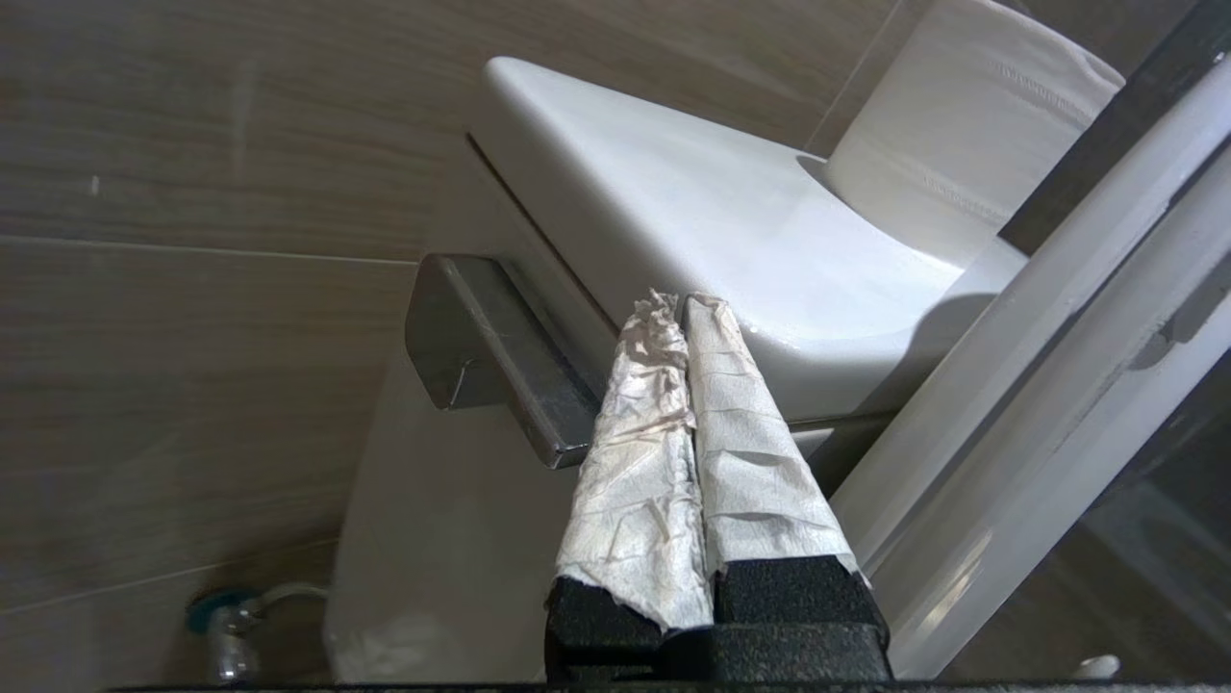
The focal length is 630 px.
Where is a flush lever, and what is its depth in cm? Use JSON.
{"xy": [489, 359], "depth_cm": 18.5}
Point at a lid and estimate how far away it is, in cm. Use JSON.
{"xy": [681, 208], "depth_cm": 20.4}
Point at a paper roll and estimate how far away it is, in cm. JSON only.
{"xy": [993, 89], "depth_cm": 26.9}
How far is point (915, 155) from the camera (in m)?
0.294
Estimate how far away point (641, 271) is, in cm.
18.0
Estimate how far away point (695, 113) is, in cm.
45.0
